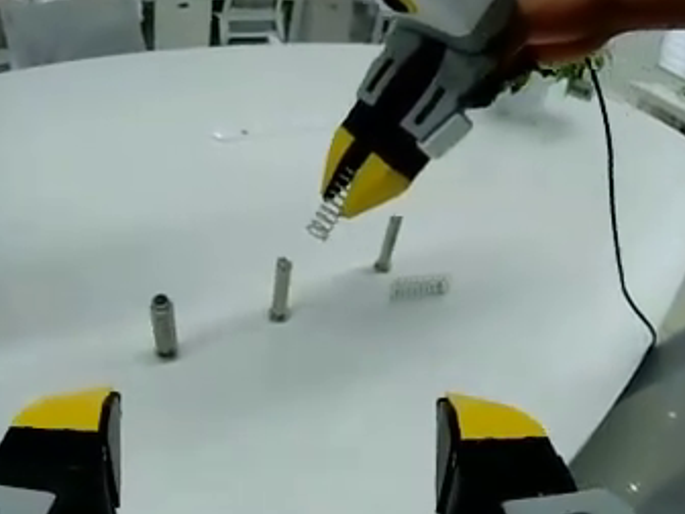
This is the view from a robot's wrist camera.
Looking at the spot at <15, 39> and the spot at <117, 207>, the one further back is the spot at <15, 39>.
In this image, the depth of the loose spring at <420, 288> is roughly 40.1 cm.
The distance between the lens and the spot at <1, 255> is 32.4 cm.
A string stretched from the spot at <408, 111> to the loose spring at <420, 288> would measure 18.4 cm.
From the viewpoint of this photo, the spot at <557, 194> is 62.2 cm away.
